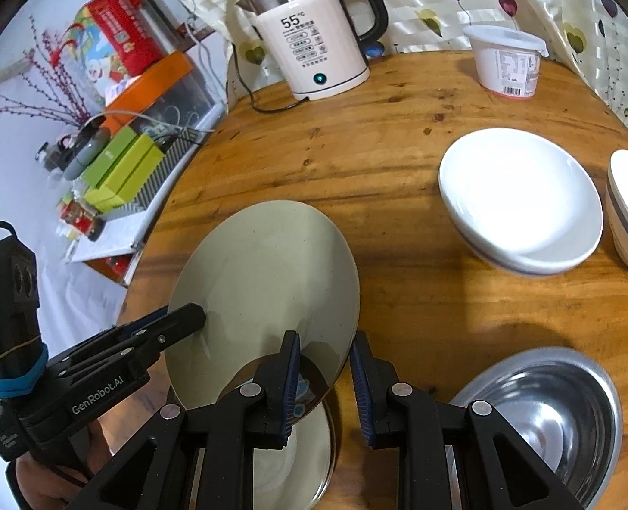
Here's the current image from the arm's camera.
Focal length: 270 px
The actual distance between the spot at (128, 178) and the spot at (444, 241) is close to 56.5 centimeters.
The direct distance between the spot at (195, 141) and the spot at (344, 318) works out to 58.9 centimeters.
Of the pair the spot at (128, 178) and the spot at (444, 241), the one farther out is the spot at (128, 178).
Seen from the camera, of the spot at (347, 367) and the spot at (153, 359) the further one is the spot at (347, 367).
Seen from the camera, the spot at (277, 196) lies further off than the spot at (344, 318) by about 16.3 centimeters.
